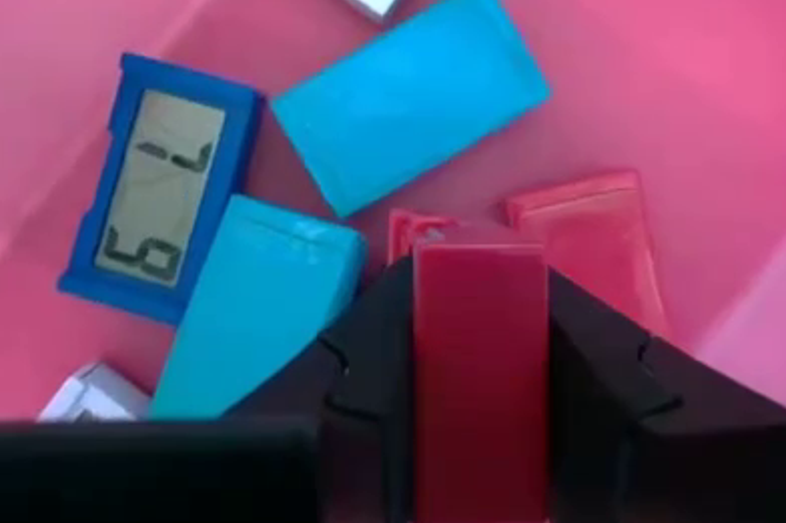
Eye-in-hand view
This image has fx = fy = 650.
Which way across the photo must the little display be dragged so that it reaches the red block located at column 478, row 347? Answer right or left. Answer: right
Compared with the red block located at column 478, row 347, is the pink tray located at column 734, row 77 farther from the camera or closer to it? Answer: farther
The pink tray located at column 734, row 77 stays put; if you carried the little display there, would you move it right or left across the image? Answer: right
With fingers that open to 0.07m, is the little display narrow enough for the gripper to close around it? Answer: yes
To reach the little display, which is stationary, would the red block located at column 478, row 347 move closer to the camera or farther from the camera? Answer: farther
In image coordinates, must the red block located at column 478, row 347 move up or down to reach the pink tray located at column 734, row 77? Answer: up
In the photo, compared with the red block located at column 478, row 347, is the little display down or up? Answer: up
